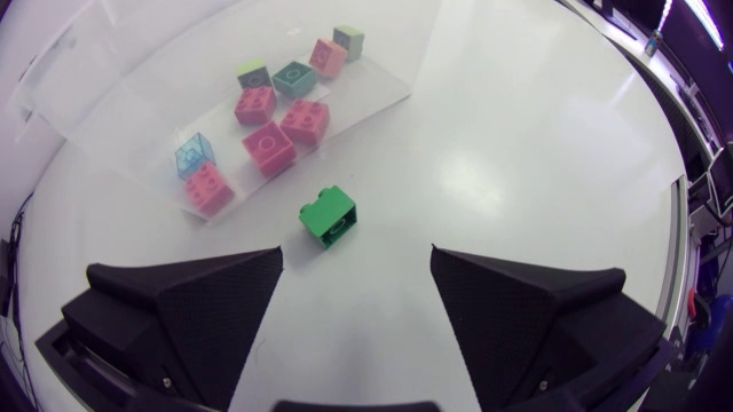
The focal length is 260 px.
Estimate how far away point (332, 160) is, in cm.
21.0
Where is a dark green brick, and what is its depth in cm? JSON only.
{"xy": [329, 215], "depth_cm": 15.5}
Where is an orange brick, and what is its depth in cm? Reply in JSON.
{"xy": [328, 56], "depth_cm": 13.8}
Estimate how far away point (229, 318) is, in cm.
6.3
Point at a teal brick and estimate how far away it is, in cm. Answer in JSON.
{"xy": [294, 78], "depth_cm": 13.6}
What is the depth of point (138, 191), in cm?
20.5
